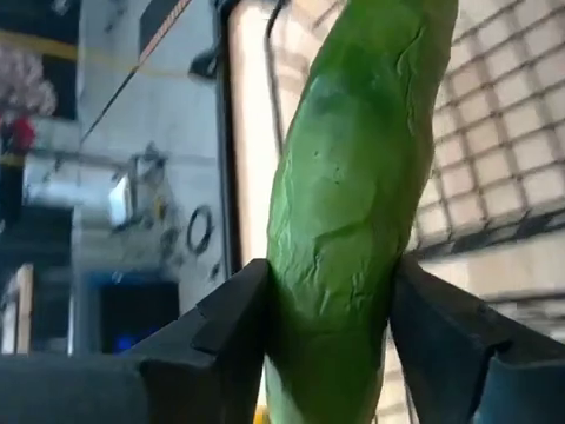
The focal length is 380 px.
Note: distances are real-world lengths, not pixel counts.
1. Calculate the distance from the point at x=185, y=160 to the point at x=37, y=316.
The 3D distance between the point at x=185, y=160 and the point at x=37, y=316 comes to 1.37 m.
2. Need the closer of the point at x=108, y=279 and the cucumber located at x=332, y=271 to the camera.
Out of the point at x=108, y=279 and the cucumber located at x=332, y=271, closest to the camera is the cucumber located at x=332, y=271.
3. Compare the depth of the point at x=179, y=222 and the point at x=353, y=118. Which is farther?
Comparing how far the point at x=179, y=222 and the point at x=353, y=118 are from the camera, the farther is the point at x=179, y=222.
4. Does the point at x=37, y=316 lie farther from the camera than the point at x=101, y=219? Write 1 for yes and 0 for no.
0
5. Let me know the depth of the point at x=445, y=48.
Measured from the camera, the point at x=445, y=48 is 0.10 m away.
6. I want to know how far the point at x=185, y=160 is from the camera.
Relative to the camera, the point at x=185, y=160 sits at a depth of 2.77 m.
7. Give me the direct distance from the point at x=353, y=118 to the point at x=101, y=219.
Between the point at x=353, y=118 and the point at x=101, y=219, the distance is 3.75 m.
